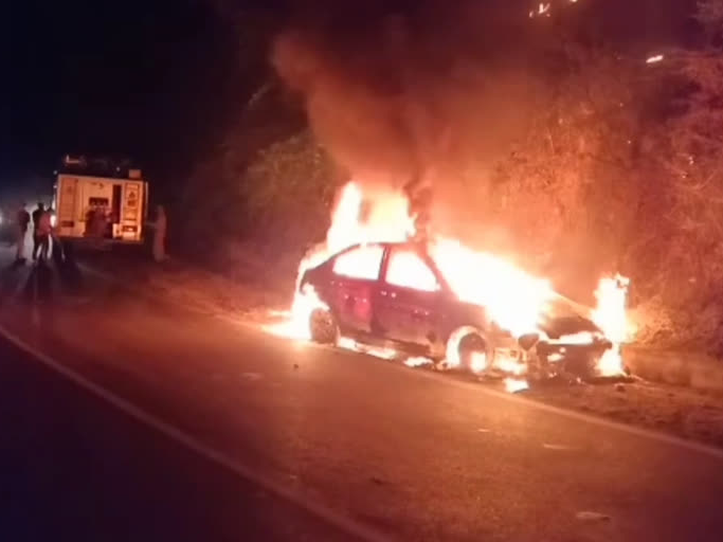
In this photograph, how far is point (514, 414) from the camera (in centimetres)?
1007

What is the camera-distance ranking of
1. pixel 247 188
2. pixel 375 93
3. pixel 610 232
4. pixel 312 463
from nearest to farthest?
pixel 312 463 → pixel 610 232 → pixel 375 93 → pixel 247 188

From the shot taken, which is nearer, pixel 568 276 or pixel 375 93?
pixel 568 276

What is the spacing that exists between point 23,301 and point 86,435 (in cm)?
1156

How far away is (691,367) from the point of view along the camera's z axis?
12.8 m

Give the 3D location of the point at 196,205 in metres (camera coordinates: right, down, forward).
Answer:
(-5.41, -2.13, 36.65)

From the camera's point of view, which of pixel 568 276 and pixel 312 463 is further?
pixel 568 276

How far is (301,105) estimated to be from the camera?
27.3 meters

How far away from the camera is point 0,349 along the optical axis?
13292mm

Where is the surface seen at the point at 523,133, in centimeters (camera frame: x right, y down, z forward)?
(252, -213, 1736)

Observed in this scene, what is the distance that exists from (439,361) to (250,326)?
464cm

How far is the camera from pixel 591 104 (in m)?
16.3

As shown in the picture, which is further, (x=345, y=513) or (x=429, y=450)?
(x=429, y=450)

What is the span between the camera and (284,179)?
27274mm

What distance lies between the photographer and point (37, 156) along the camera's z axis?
2397 inches

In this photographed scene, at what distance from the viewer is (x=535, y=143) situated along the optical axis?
16.8m

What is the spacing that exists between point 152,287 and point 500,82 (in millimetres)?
9104

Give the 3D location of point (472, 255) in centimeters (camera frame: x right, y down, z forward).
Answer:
(137, -19, 1381)

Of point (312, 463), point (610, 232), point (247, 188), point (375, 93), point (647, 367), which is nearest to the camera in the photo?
point (312, 463)

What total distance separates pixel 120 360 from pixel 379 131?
974cm

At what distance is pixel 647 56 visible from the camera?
16701 millimetres

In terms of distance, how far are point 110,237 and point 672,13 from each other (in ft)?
62.8

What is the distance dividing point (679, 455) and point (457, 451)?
1724 mm
